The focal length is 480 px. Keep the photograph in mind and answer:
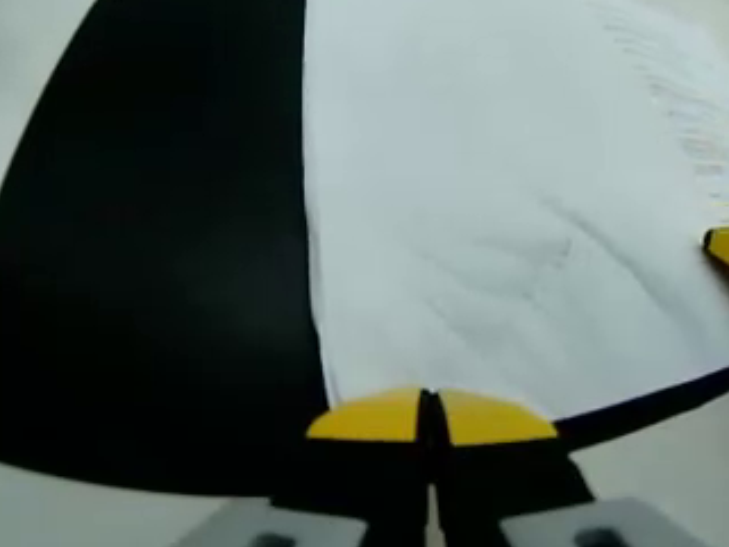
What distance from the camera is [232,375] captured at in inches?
4.94

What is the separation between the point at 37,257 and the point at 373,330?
0.350 feet

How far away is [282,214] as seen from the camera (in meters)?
0.152

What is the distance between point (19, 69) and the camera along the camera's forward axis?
15.4 centimetres

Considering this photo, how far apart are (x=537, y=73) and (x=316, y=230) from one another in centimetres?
14.9

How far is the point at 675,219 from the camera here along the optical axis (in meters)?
0.182

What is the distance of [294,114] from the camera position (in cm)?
17.3

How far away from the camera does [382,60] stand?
0.648 ft

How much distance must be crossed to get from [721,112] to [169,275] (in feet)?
1.106

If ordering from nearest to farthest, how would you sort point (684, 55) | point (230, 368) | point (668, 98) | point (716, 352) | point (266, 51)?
point (230, 368)
point (716, 352)
point (266, 51)
point (668, 98)
point (684, 55)

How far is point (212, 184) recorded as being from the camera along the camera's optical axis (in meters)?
0.152

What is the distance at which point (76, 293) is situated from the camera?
0.406 feet

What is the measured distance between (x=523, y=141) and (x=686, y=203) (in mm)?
90

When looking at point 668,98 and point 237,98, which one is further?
point 668,98

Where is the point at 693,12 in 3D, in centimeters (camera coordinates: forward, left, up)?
(38.3, -37.0, 27.8)

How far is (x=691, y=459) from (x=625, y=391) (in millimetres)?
44

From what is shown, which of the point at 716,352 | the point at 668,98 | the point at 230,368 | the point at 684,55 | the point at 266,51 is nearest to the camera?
the point at 230,368

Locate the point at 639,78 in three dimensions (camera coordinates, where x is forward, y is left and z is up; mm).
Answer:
(237, -167, 113)

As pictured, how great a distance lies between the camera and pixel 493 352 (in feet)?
0.458

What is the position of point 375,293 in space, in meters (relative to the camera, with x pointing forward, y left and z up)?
(0.143, -0.003, -0.006)

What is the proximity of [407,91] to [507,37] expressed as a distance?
0.087 m

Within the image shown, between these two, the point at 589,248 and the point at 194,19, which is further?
the point at 194,19

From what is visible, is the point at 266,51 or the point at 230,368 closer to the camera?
the point at 230,368
